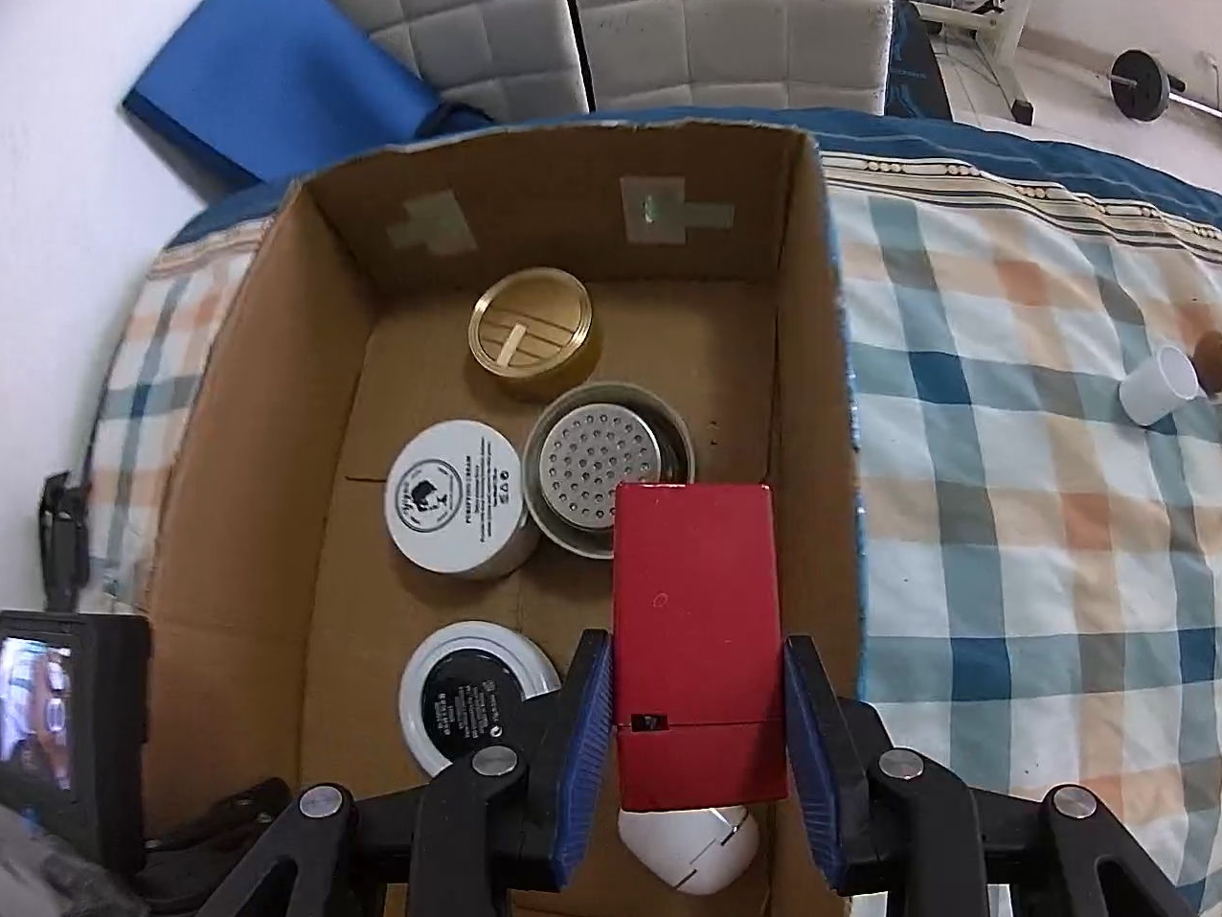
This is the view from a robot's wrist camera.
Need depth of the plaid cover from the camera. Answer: 25.6 cm
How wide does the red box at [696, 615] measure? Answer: 3.2 cm
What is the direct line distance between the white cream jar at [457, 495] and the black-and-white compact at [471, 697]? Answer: 8.7 cm
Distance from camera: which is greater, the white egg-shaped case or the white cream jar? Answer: The white cream jar
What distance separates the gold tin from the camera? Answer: 27.6 cm
